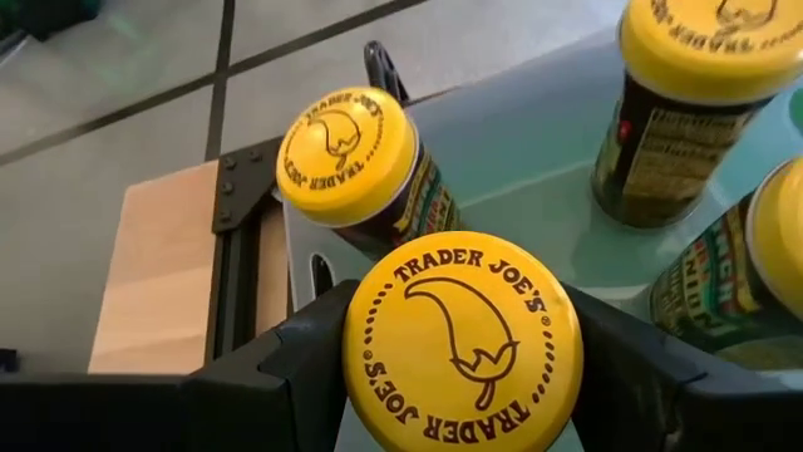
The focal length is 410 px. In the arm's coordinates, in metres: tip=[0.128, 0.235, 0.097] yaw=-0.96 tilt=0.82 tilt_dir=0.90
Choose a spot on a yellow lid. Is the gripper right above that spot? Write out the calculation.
Yellow lid: pixel (464, 344)
Going straight down, the gripper lands at: (442, 301)
Offset right in the image ≈ 0.010 m
Offset up in the image ≈ -0.015 m
Image right, in the arm's axes = (cos(yaw), sin(yaw)) = (cos(-0.96), sin(-0.96)) = (0.574, -0.819)
Image up, in the arm's axes = (-sin(yaw), cos(yaw)) = (0.819, 0.574)
Move = offset right * image right + offset up * image up = 0.010 * (0.574, -0.819) + (-0.015) * (0.819, 0.574) = (-0.007, -0.017) m
New position = tip + move = (0.128, 0.235) + (-0.007, -0.017) = (0.121, 0.218) m
Distance to move = sqrt((-0.007)^2 + (-0.017)^2) = 0.018 m
Lined up (within 0.02 m)? 0.018 < 0.02, so yes
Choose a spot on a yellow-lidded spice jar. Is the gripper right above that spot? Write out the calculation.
Yellow-lidded spice jar: pixel (712, 50)
Going straight down, the gripper lands at: (442, 301)
Offset right in the image ≈ 0.077 m
Offset up in the image ≈ 0.059 m
Image right, in the arm's axes = (cos(yaw), sin(yaw)) = (cos(-0.96), sin(-0.96)) = (0.574, -0.819)
Image up, in the arm's axes = (-sin(yaw), cos(yaw)) = (0.819, 0.574)
Move = offset right * image right + offset up * image up = 0.077 * (0.574, -0.819) + 0.059 * (0.819, 0.574) = (0.093, -0.029) m
New position = tip + move = (0.128, 0.235) + (0.093, -0.029) = (0.221, 0.206) m
Distance to move = sqrt(0.093^2 + (-0.029)^2) = 0.097 m
Lined up (within 0.02 m)? 0.097 >= 0.02, so no
